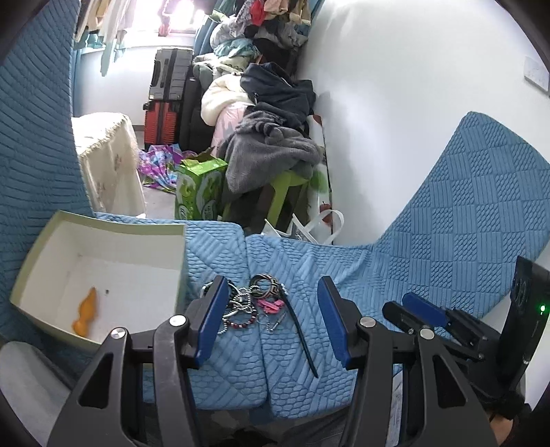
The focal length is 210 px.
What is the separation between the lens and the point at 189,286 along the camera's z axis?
12.48 inches

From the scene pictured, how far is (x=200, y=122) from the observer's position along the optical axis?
118.7cm

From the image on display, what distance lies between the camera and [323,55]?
91.0 centimetres

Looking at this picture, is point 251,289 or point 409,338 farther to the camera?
point 251,289

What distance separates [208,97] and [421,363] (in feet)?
4.32

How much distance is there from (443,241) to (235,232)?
466mm

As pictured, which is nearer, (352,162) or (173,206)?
(352,162)

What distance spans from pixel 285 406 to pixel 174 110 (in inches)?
63.04

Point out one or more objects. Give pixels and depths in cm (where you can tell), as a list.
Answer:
- patterned bangle [264,285]
- green carton [199,193]: 75.6 cm
- open pale green box [113,228]: 23.9 cm
- pink clip [271,305]: 32.0 cm
- long black strap [301,334]: 30.5 cm

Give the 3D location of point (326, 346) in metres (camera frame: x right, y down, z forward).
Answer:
(0.090, 0.197, 0.304)

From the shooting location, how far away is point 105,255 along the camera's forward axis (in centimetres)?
28.1

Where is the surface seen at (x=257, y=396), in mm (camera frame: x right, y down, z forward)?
(-20, 226, 215)

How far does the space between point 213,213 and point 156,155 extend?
2.173 feet

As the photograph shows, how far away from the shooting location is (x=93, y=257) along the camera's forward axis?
0.28 meters

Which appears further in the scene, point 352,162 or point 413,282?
point 352,162

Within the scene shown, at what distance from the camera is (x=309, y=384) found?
0.800 feet

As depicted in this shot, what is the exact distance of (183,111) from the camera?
1179 millimetres

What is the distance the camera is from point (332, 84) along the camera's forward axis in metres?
0.86
